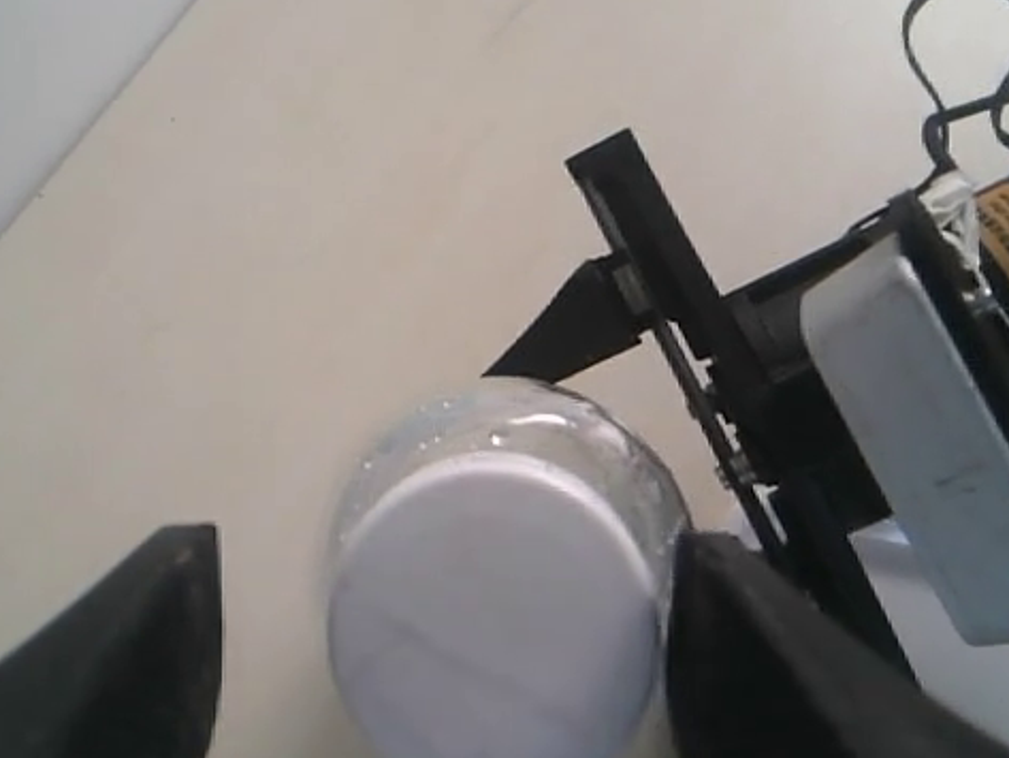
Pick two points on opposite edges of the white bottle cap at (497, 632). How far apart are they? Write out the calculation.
Actual size ≈ 3.5 cm
Edges: (329, 632), (658, 632)
Size in pixels = 658 - 329 = 329 px
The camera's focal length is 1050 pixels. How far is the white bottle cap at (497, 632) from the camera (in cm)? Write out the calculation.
Distance from the camera = focal length · actual size / size in pixels = 1050 · 3.5 / 329 = 11.2 cm
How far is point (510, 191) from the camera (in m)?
0.421
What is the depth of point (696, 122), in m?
0.428
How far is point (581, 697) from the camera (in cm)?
11.1
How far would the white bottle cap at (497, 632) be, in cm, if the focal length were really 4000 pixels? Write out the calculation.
Distance from the camera = focal length · actual size / size in pixels = 4000 · 3.5 / 329 = 42.6 cm
